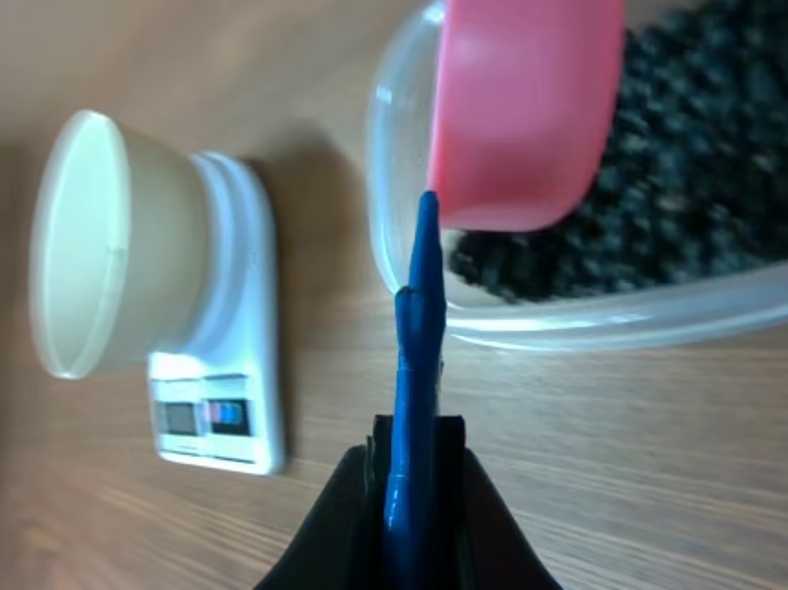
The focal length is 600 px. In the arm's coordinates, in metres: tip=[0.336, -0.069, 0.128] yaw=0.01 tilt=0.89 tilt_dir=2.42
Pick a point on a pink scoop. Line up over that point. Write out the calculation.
Pink scoop: at (532, 35)
Going straight down, the gripper lands at: (705, 402)
Error right in the image: about 0.008 m, after correcting for the viewing angle (in raw pixels, the point is left of the landing spot)
Error up in the image: about 0.082 m
Image right, in the arm's axes = (cos(yaw), sin(yaw)) = (cos(0.01), sin(0.01)) = (1.000, 0.010)
Image up, in the arm's axes = (-sin(yaw), cos(yaw)) = (-0.010, 1.000)
Move = error right * image right + error up * image up = 0.008 * (1.000, 0.010) + 0.082 * (-0.010, 1.000) = (0.007, 0.082) m
New position = tip + move = (0.336, -0.069) + (0.007, 0.082) = (0.343, 0.013) m
Length of the move = sqrt(0.007^2 + 0.082^2) = 0.082 m
Lined up before moving (within 0.02 m)? 0.082 >= 0.02, so no
